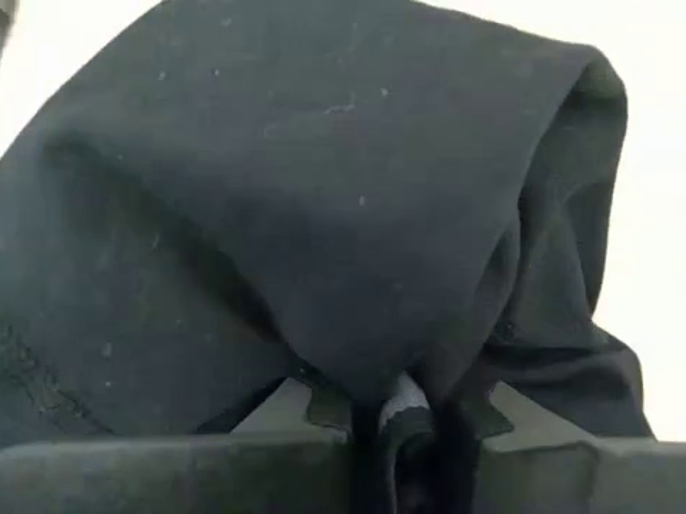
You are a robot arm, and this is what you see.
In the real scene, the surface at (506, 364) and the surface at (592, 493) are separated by three inches, point to point.
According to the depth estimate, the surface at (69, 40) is eight inches from the camera.
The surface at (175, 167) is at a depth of four inches.
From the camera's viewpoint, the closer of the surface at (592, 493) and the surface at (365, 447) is the surface at (592, 493).
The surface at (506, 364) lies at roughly four inches from the camera.
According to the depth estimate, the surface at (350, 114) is four inches from the camera.
